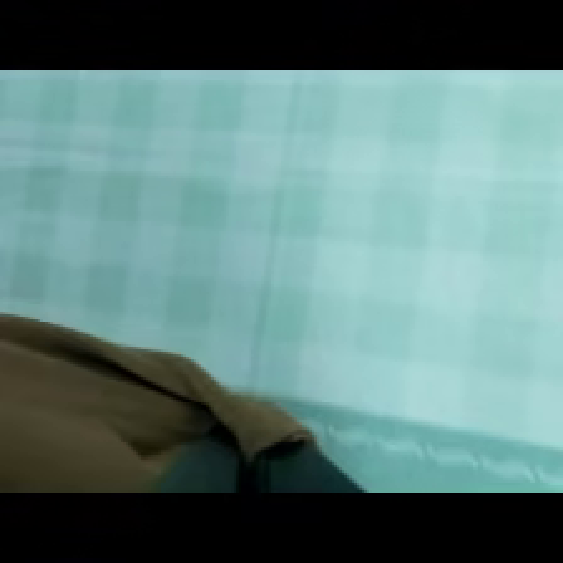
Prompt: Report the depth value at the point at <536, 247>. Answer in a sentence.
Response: The range from the camera to the point at <536, 247> is 39 centimeters.

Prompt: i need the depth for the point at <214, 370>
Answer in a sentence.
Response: Seen from the camera, the point at <214, 370> lies at a depth of 46 centimeters.

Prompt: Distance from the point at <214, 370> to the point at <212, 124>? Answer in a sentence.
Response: The segment joining the point at <212, 124> and the point at <214, 370> has a length of 20 centimeters.

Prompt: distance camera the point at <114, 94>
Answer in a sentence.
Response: Relative to the camera, the point at <114, 94> sits at a depth of 50 centimeters.

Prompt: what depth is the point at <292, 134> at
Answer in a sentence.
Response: The depth of the point at <292, 134> is 45 centimeters.

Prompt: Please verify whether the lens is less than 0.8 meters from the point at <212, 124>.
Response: yes

